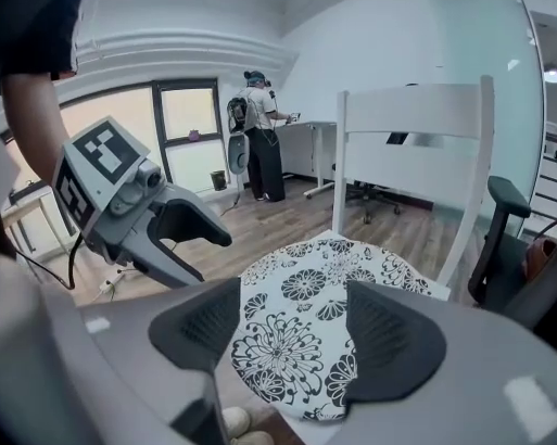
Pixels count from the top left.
**Question:** Say the depth of point (280,59).
**Answer:** 1.76 meters

**Question:** Can you tell how far point (289,213) is from the camera?
**Answer:** 1.68 meters

**Question:** How far do you reckon point (280,59) is from point (267,261)?
**Answer:** 2.85 meters

**Question:** Let me know whether point (212,159) is farther from the camera than 1.3 meters. Write 1 for yes and 0 for no.
**Answer:** 1

